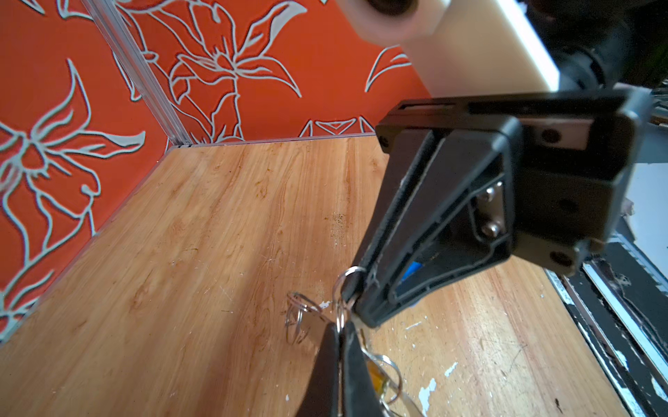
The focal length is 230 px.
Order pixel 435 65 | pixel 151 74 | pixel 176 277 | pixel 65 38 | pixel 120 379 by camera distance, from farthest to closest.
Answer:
pixel 151 74 > pixel 65 38 > pixel 176 277 > pixel 120 379 > pixel 435 65

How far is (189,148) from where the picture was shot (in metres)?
0.59

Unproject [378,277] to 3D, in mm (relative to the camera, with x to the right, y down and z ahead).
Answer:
(15, 28, 90)

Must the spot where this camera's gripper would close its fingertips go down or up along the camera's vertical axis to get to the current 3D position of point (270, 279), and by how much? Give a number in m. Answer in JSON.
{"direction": "down", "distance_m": 0.055}

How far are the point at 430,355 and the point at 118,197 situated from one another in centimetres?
63.6

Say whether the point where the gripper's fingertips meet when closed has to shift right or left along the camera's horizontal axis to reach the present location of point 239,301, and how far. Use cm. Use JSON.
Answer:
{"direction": "left", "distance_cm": 13.4}

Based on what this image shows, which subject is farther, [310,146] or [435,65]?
[310,146]

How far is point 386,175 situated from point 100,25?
69.6cm

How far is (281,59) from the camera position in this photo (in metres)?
0.53

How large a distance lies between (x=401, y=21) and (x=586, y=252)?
0.11m

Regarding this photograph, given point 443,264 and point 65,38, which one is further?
point 65,38

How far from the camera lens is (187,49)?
521mm

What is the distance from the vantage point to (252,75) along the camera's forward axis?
55.7cm

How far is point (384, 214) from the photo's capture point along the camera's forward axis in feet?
0.32

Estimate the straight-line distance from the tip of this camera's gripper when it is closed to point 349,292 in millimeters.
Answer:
17

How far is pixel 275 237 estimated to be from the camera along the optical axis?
15.06 inches

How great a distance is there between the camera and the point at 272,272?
34.1 centimetres

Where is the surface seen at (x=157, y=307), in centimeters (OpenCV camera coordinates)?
(-25.1, 13.8, 32.1)

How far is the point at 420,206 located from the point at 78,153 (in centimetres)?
61.7

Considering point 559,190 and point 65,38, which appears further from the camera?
point 65,38

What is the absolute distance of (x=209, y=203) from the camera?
17.77 inches

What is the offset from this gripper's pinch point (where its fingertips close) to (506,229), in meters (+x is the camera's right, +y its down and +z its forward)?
(0.074, -0.039, 0.009)

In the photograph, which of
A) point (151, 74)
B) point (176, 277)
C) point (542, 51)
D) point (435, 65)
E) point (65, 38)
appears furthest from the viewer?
point (151, 74)

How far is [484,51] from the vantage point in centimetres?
8.4

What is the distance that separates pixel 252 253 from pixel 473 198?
336 millimetres

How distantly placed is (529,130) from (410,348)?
0.25m

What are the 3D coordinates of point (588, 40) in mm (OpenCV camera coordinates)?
(124, -75, 116)
